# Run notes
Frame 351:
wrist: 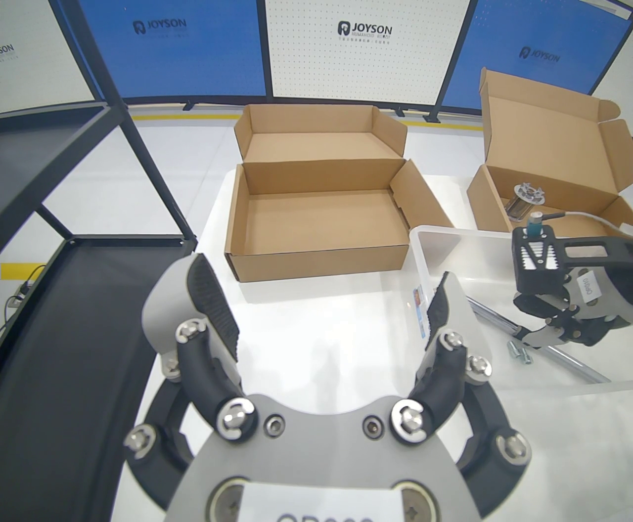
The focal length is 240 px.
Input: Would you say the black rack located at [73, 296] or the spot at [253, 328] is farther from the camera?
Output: The black rack located at [73, 296]
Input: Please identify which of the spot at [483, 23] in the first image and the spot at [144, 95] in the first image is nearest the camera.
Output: The spot at [483, 23] in the first image
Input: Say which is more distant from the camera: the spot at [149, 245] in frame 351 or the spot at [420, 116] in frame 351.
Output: The spot at [420, 116] in frame 351
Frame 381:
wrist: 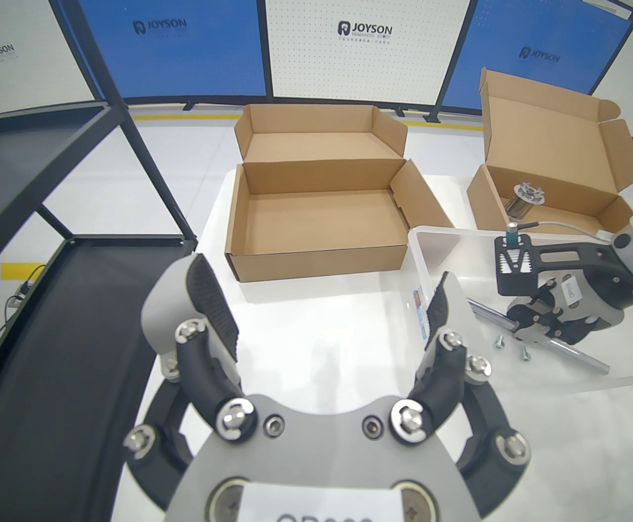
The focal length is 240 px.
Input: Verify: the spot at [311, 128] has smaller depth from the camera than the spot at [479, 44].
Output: Yes
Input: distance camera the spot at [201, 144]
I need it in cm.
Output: 170.8 cm
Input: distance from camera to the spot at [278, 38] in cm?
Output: 150.4 cm
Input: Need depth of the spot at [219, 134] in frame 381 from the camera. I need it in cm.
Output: 179.1 cm
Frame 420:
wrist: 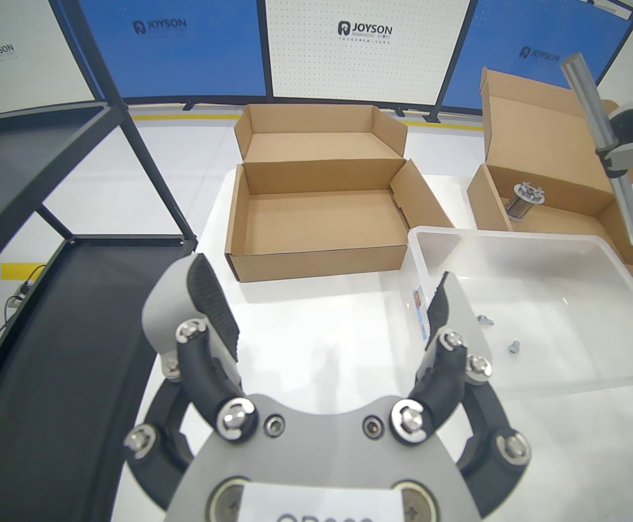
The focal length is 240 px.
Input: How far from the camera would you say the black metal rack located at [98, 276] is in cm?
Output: 55.7 cm
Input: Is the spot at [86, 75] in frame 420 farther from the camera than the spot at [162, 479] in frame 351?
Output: Yes
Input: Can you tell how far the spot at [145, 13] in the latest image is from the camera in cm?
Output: 145.2 cm
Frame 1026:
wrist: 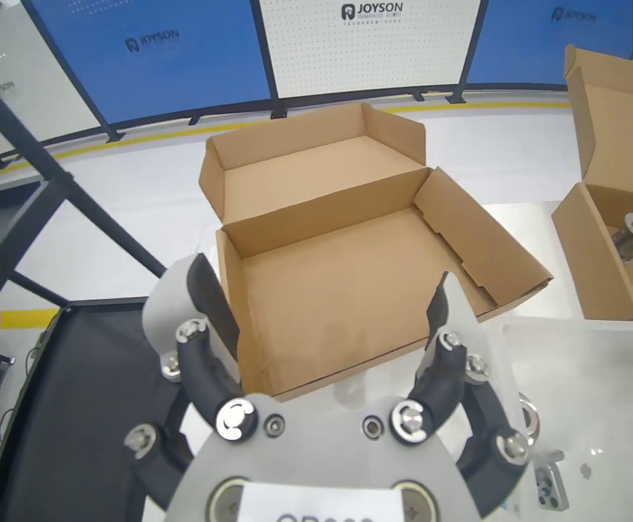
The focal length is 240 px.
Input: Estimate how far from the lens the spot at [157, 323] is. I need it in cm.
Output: 8.4 cm
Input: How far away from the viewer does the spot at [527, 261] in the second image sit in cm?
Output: 21.9 cm
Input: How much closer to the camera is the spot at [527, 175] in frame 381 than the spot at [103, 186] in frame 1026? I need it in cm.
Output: 109.1 cm
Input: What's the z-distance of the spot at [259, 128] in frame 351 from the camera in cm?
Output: 55.5 cm
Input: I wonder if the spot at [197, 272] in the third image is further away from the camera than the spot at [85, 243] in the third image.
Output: No
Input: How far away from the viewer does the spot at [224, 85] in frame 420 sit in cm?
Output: 178.7 cm
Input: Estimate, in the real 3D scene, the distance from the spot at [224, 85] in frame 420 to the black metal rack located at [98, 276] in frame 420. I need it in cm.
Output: 188.9 cm
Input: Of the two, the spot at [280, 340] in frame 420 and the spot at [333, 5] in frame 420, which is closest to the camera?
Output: The spot at [280, 340] in frame 420
